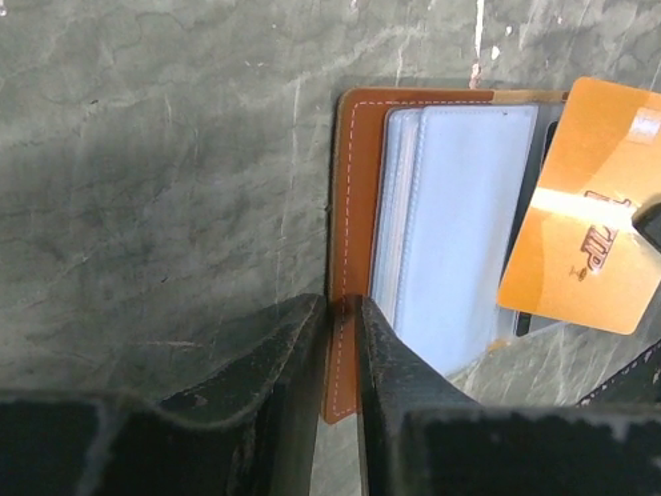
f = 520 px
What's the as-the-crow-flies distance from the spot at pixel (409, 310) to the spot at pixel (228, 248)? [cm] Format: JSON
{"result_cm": 6.2}
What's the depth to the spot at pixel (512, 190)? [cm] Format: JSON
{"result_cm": 17.2}
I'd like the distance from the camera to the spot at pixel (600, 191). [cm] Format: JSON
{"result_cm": 17.0}
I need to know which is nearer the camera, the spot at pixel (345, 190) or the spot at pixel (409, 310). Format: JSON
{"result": "spot at pixel (345, 190)"}
